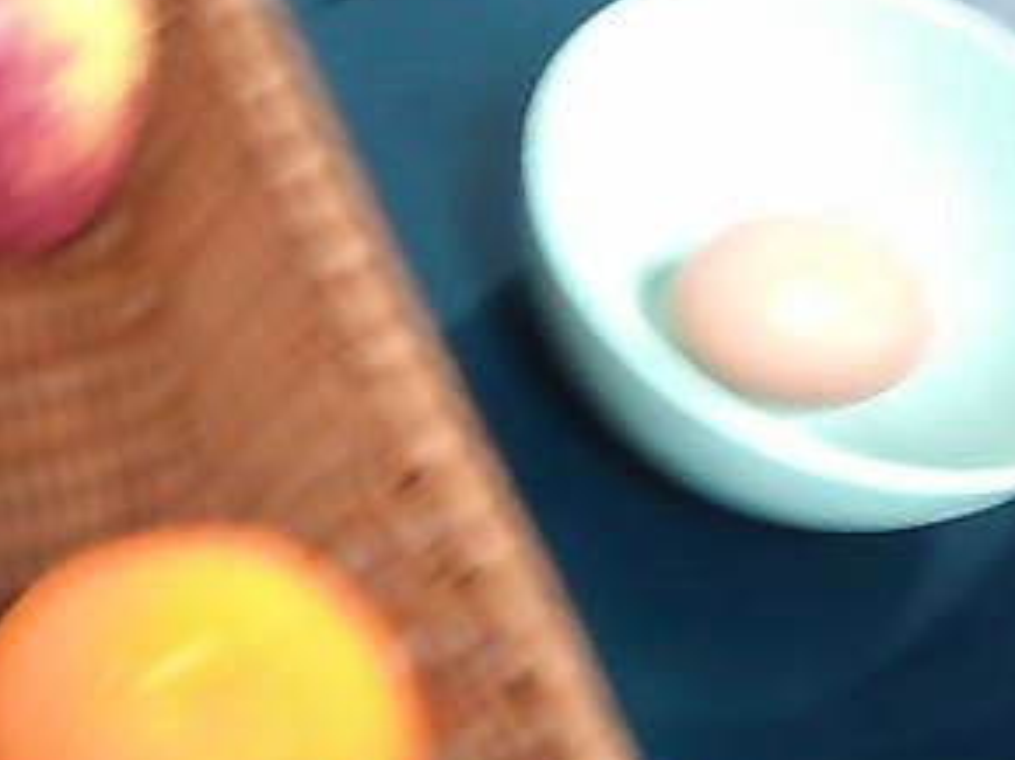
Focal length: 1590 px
Suppose a haze effect is added that grows stronger toward the top of the picture; which of the egg at (796,306) or the orange at (187,744) looks hazier?
1: the orange 2: the egg

2: the egg

If the image is cropped to the columns between its right edge and the egg at (796,306)'s center, is the orange at (187,744)'s center inside the crop?
1: no 2: yes

1: no

If I drag the orange at (187,744) straight away from the egg at (796,306), which way does it move in the image, left or right?
1: left 2: right

1: left

